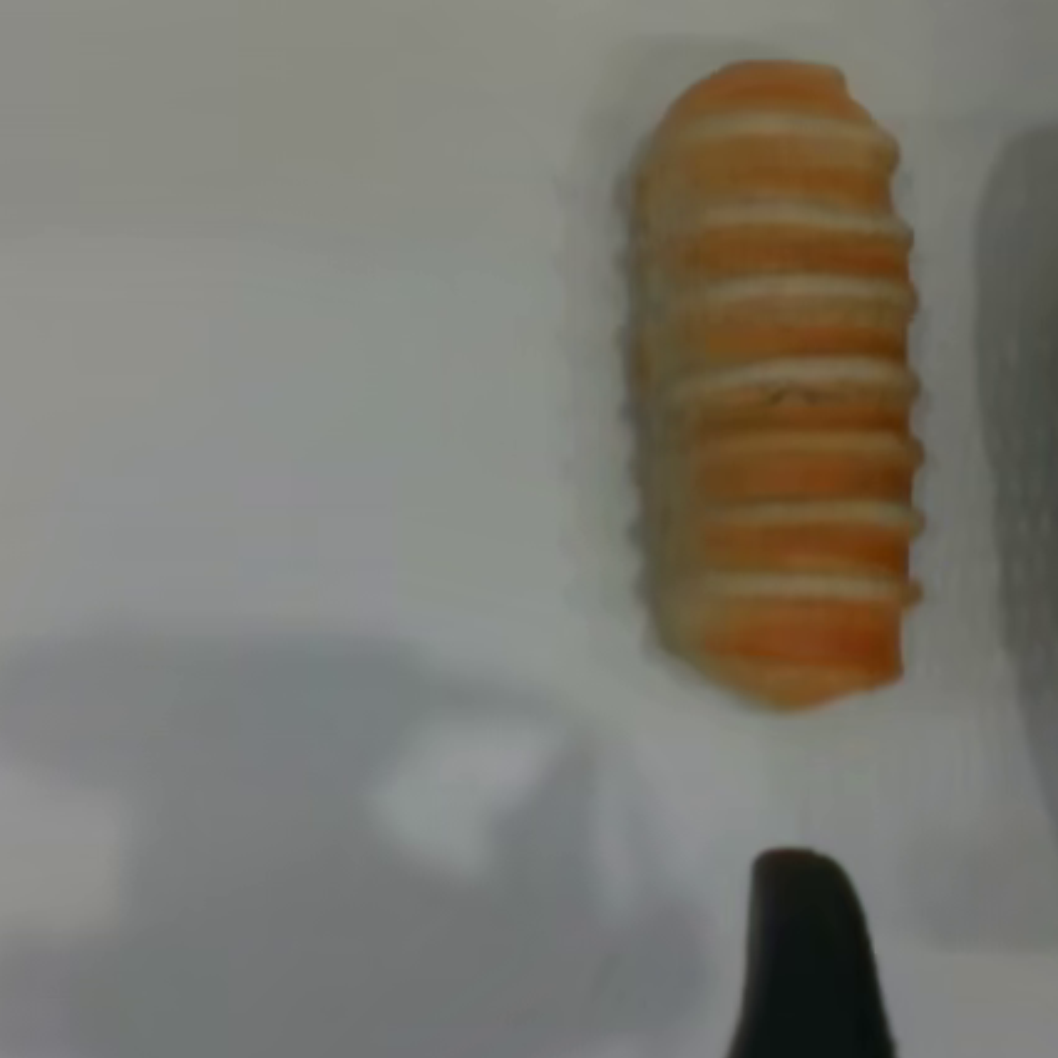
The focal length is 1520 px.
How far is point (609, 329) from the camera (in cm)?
37.3
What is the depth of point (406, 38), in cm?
37.2
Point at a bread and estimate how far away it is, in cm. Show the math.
Pixel: (773, 296)
Endpoints: (765, 62), (785, 705)
Size in pixels = √((785 - 765)² + (705 - 62)²) = 643 px
Actual size ≈ 14.9 cm
Distance = focal length × actual size / size in pixels = 1520 × 14.9 / 643 = 35.2 cm
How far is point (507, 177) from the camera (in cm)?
37.3
